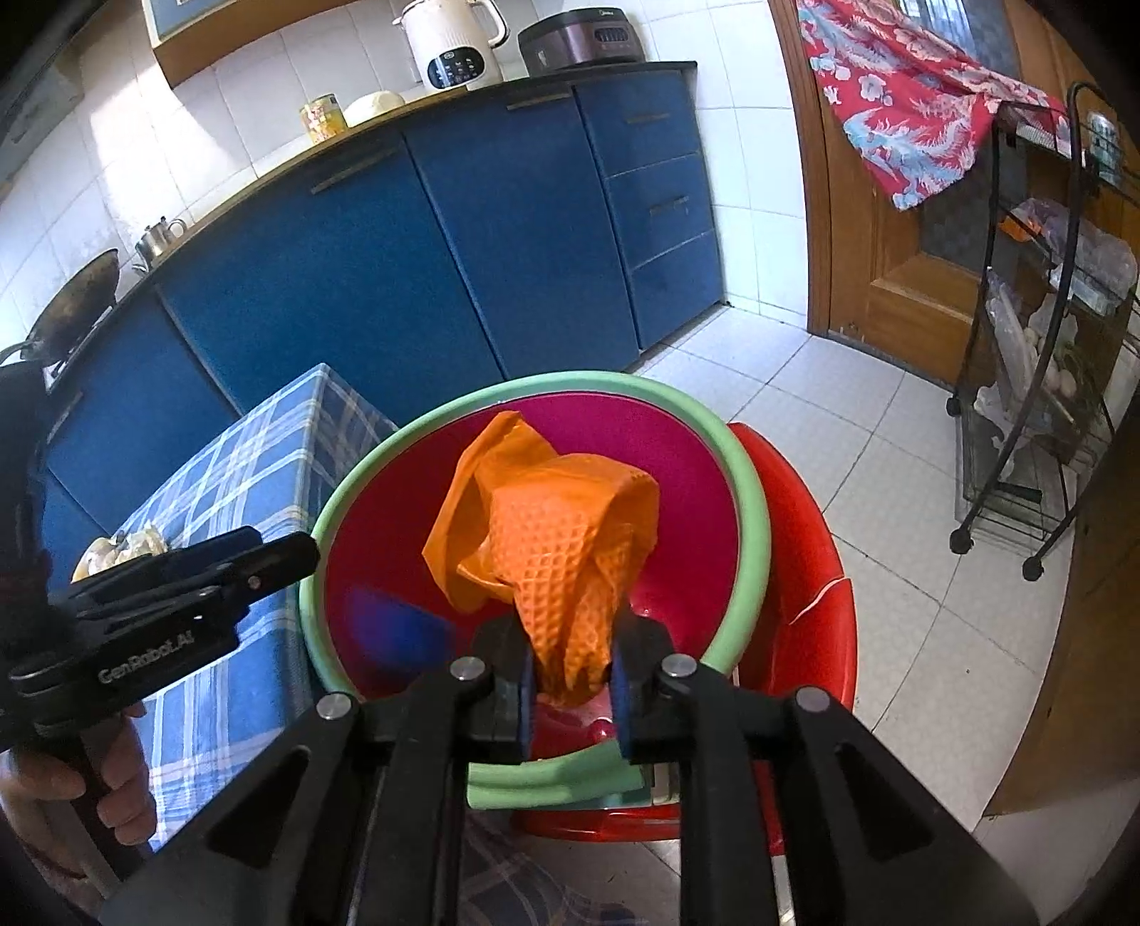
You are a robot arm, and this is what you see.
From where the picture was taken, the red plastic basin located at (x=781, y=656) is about 21.0 centimeters away.
